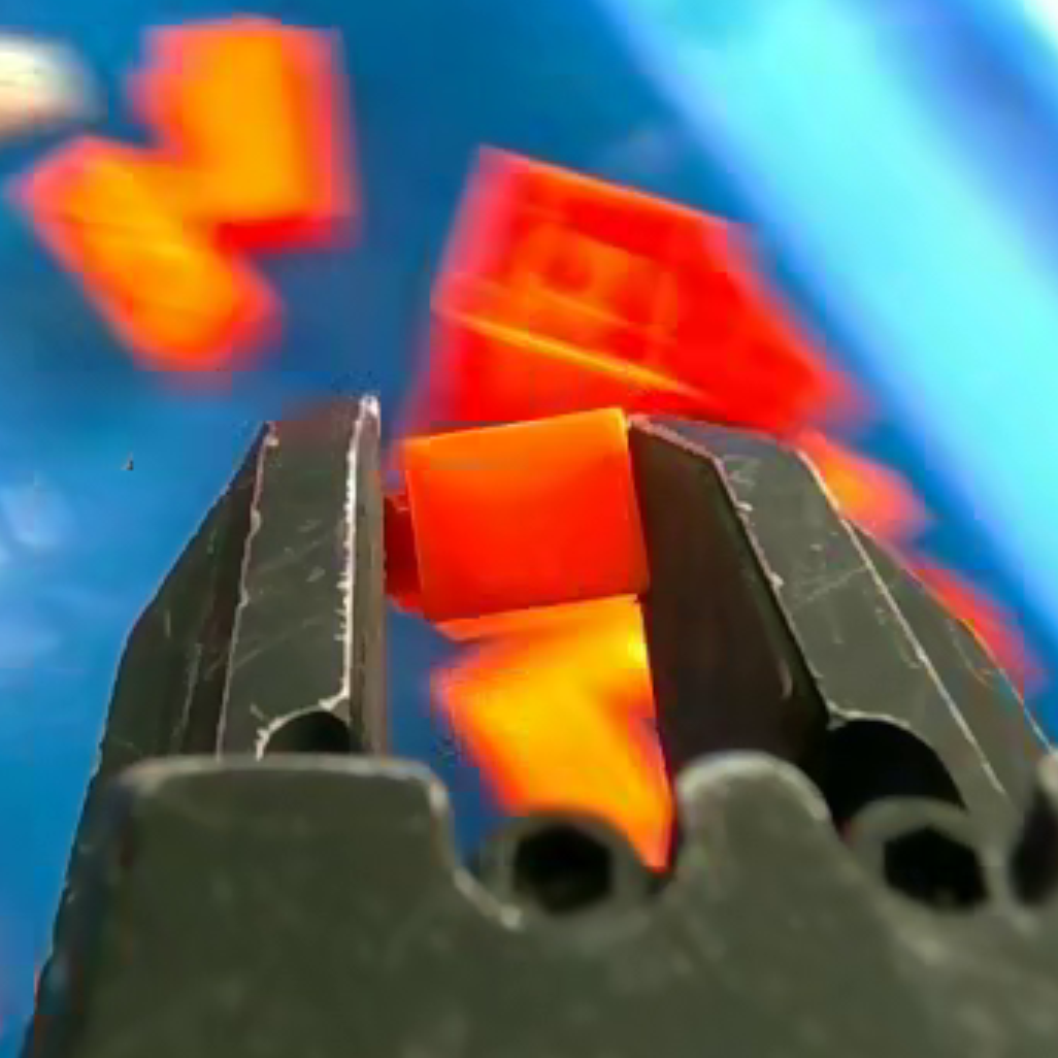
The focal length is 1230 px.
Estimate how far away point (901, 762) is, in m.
0.066
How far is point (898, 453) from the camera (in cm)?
18.0
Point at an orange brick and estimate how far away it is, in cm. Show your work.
Location: (521, 508)
Endpoints: (412, 531), (636, 501)
Span in pixels = √((636 - 412)² + (531 - 501)²) = 226 px
Physical span ≈ 1.9 cm
Depth = focal length · physical span / span in pixels = 1230 · 1.9 / 226 = 10.3 cm
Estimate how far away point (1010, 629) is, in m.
0.173
